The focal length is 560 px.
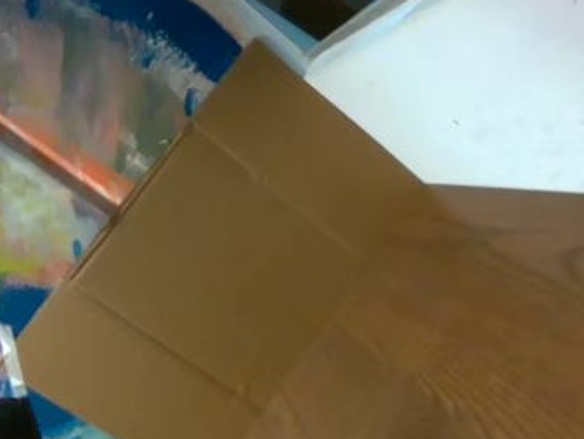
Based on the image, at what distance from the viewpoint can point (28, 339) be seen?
109.3 centimetres

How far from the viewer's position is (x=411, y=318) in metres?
0.947

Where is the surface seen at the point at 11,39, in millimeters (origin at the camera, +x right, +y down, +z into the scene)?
(-517, -332, 1048)

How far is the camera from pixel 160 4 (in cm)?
110.0

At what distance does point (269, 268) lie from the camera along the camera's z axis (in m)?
1.171

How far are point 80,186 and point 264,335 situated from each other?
0.476 meters

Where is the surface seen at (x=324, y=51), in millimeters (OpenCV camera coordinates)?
(57, -289, 973)

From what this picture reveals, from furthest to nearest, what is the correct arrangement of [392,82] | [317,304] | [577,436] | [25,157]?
[317,304] > [25,157] > [392,82] > [577,436]

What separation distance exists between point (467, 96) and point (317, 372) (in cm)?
60.9

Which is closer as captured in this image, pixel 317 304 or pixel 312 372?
pixel 312 372

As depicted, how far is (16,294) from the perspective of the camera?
1.093 metres

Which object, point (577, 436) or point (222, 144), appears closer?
point (577, 436)

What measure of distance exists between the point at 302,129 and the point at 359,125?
0.122 metres

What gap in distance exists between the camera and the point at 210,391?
117.8 cm

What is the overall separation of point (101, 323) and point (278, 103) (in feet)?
1.856

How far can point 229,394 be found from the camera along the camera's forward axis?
1.187 meters

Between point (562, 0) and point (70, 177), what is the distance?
2.975 ft

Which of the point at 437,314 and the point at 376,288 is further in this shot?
the point at 376,288

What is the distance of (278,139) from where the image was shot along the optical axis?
1.155 metres

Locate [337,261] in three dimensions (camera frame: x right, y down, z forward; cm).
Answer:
(9.7, 8.9, 119.5)

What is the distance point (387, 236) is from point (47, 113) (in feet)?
2.369

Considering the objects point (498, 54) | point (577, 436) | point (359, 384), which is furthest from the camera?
point (359, 384)

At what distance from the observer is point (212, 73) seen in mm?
1136
